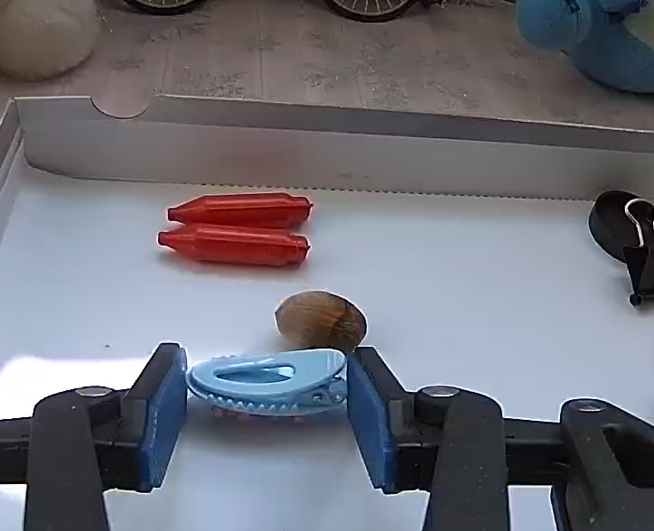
distance camera to the white tray @ (x=366, y=150):
22.5 cm
viewer distance to the blue hair clip @ (x=268, y=382):
16.0 cm
camera depth of the surface at (x=269, y=273):
20.5 cm
distance from camera to the surface at (x=598, y=409):
9.8 cm
proximity winner the surface at (x=595, y=245) vs the surface at (x=284, y=500):
the surface at (x=284, y=500)
estimated depth of the surface at (x=490, y=219):
23.4 cm
